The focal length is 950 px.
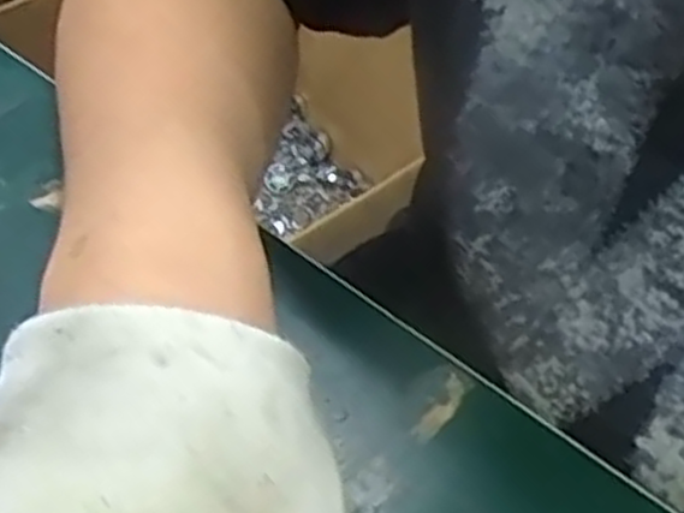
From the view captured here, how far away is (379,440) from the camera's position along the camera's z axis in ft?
0.96

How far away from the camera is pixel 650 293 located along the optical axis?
0.34 metres

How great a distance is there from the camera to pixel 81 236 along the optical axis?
219mm

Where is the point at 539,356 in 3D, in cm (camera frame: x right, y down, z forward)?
(7.5, 3.8, 36.4)

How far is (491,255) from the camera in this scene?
346 mm

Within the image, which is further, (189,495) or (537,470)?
(537,470)

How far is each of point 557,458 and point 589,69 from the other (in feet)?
0.40

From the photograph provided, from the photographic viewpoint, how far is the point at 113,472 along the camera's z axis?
0.518 ft

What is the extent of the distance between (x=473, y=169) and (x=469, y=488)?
10.8cm

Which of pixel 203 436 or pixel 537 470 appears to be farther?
pixel 537 470

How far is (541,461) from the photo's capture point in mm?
298

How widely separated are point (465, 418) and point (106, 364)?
0.505 ft

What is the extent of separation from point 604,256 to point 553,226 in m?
0.02

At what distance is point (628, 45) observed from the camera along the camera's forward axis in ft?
0.95

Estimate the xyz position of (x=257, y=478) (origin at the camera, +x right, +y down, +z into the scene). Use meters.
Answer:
(-0.015, 0.040, 0.170)

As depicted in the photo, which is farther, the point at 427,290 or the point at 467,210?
the point at 427,290

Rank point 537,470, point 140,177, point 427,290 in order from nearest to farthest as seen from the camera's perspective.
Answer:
1. point 140,177
2. point 537,470
3. point 427,290

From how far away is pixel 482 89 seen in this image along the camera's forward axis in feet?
1.02

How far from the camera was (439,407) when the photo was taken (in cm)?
30.4

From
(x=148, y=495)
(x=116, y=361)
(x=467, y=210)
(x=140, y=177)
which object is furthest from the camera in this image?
(x=467, y=210)

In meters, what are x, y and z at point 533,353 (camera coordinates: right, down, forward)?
(0.073, 0.037, 0.365)

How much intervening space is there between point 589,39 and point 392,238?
217 millimetres

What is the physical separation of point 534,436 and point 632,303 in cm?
6.8
